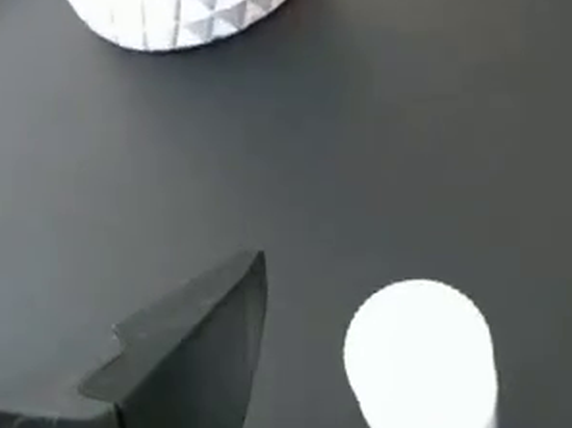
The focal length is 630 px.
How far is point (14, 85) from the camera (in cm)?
30.5
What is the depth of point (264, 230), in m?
0.228
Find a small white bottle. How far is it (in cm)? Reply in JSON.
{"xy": [418, 374], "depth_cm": 12.9}
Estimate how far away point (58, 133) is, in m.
0.278
